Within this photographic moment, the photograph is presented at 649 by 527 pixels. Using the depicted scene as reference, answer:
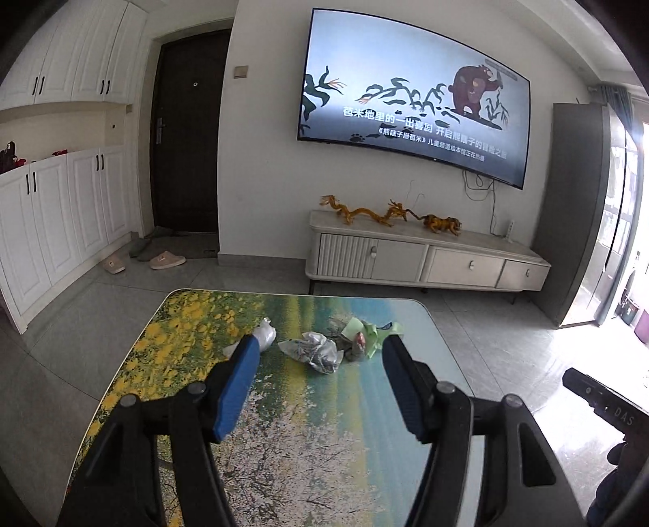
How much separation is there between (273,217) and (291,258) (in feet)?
0.934

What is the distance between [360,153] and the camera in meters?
1.268

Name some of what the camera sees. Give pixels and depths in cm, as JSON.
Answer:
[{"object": "crumpled trash", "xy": [316, 351], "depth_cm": 34.5}, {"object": "table", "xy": [284, 446], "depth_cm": 24.5}]

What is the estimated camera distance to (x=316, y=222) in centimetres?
123.3

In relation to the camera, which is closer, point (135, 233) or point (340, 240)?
point (340, 240)

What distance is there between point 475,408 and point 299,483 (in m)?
0.247

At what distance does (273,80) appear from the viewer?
42.53 inches

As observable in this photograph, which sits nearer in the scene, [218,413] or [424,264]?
[218,413]

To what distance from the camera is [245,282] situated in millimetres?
1443

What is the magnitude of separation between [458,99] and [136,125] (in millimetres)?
2461

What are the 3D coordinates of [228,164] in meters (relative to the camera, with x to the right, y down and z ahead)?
(-0.553, -0.644, 1.311)

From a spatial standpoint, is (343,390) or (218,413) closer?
(218,413)

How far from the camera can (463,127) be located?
1.115 m

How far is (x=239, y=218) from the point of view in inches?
57.57

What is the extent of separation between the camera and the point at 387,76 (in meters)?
1.005

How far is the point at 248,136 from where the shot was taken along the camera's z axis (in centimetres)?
123.4

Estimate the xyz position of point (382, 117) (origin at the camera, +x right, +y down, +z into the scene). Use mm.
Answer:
(328, -833, 1125)

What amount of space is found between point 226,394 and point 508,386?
1267 millimetres
